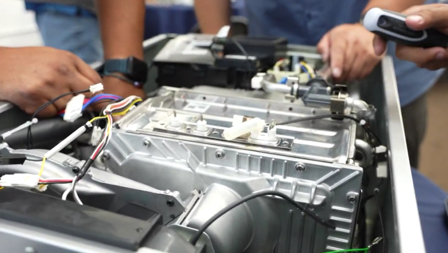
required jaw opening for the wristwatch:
0.036 meters
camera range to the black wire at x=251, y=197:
0.519 meters
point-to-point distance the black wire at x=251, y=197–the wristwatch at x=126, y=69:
0.366 meters
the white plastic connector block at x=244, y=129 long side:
0.049 meters
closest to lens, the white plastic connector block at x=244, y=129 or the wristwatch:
the white plastic connector block
